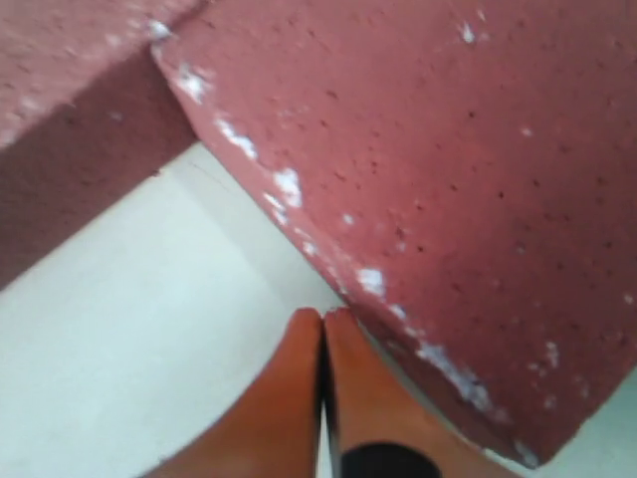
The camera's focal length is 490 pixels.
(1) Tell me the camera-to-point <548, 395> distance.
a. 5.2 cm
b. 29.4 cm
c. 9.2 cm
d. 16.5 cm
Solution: c
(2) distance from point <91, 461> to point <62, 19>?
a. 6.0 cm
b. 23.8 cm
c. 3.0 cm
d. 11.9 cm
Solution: d
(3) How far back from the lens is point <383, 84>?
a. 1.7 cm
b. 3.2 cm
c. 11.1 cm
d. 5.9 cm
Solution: c
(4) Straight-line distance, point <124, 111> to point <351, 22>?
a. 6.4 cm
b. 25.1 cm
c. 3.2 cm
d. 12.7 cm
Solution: a
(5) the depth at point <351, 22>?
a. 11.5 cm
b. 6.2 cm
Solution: a
